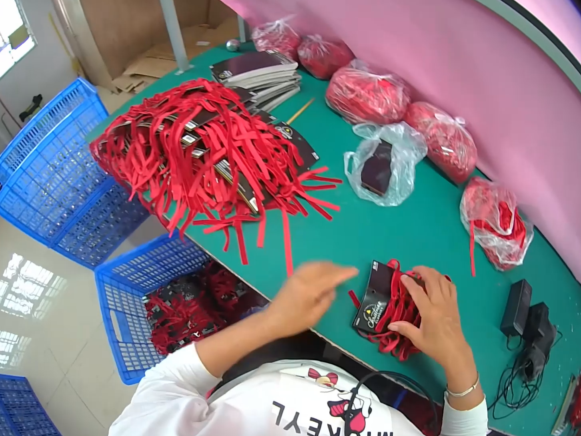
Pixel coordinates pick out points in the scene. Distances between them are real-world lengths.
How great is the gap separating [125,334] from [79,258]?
901mm

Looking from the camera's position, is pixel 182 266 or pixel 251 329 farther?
pixel 182 266

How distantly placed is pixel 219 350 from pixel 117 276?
995 mm

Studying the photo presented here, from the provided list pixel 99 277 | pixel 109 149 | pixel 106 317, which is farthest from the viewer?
pixel 99 277

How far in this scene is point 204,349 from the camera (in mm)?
334

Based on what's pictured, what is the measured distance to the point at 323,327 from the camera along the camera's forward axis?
396mm

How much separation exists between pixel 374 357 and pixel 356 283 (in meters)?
0.14

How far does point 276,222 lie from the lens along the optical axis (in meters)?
0.48

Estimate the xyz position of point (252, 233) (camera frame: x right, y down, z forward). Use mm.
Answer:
(-72, 29, 463)

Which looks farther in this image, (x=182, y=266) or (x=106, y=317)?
(x=182, y=266)

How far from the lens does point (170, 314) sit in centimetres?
109.0

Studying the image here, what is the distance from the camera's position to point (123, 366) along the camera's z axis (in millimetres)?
679

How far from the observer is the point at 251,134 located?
504mm

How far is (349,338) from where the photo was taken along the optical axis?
38.6cm

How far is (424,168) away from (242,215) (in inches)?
19.42

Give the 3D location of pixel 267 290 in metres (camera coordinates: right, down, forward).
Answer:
(-0.039, 0.126, 0.416)

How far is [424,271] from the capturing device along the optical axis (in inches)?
14.43

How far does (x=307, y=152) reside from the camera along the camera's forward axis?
0.56 m

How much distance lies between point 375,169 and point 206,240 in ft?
1.61

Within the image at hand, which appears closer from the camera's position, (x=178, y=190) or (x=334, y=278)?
(x=334, y=278)

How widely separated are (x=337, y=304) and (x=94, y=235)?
165.6 cm

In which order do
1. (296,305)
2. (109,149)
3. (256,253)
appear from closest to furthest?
1. (296,305)
2. (256,253)
3. (109,149)

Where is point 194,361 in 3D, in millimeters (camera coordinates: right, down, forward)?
(-151, 230, 322)
